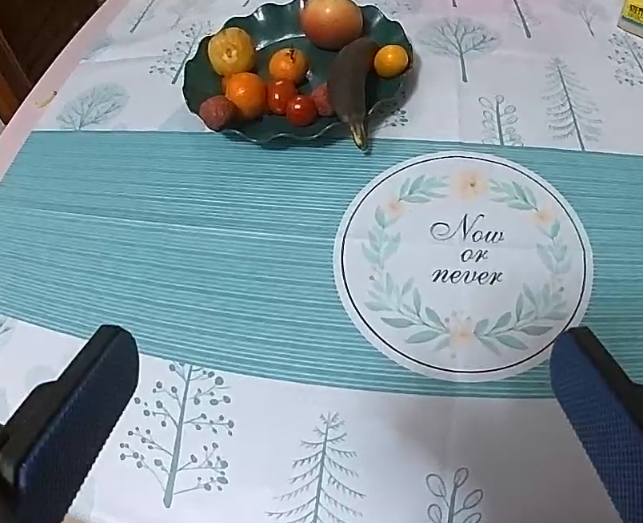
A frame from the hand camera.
the apple at pixel x=331, y=20 vs the spot at pixel x=602, y=365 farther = the apple at pixel x=331, y=20
measured distance the eggplant at pixel x=351, y=86 to the apple at pixel x=331, y=20 = 0.117 m
estimated 3D distance, the spot at pixel x=450, y=379 to the spot at pixel x=401, y=519 = 0.102 m
far object the spot at pixel x=401, y=519 vs the eggplant at pixel x=351, y=86 = the eggplant at pixel x=351, y=86
the spot at pixel x=450, y=379 z distance from camera = 0.325 m
